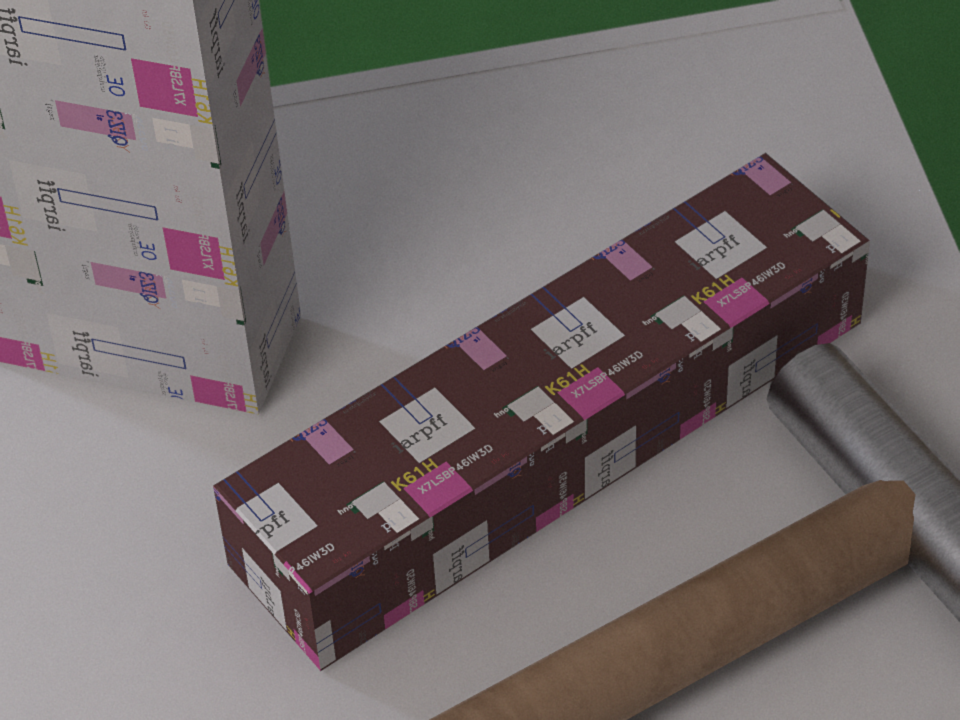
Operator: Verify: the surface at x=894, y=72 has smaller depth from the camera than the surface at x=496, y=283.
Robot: No
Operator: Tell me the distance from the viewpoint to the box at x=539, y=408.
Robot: The camera is 29.5 inches from the box at x=539, y=408.
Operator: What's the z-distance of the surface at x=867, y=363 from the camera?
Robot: 31.7 inches, roughly.
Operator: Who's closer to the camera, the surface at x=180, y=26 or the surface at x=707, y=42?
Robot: the surface at x=180, y=26
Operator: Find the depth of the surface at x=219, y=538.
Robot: It's roughly 30.4 inches from the lens.
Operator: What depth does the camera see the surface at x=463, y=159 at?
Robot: Depth: 34.1 inches.
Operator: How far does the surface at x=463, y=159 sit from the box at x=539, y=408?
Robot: Around 5.6 inches.
